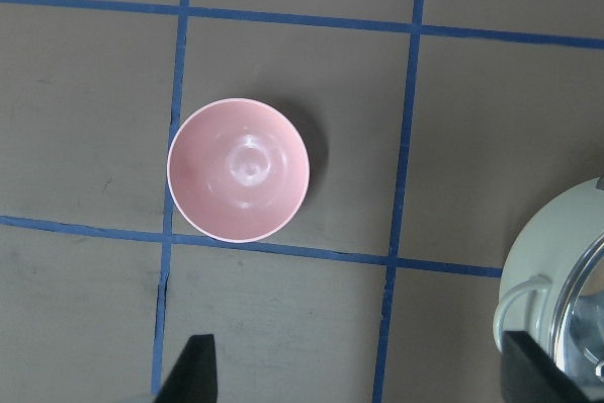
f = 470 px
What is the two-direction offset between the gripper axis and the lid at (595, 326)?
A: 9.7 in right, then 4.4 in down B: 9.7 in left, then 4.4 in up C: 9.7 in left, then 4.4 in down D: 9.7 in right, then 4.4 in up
A
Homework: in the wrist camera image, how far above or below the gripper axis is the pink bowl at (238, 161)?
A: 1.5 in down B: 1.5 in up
B
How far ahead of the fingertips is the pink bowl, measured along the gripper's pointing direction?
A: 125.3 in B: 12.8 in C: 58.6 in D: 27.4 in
B
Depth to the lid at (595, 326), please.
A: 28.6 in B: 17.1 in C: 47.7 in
B
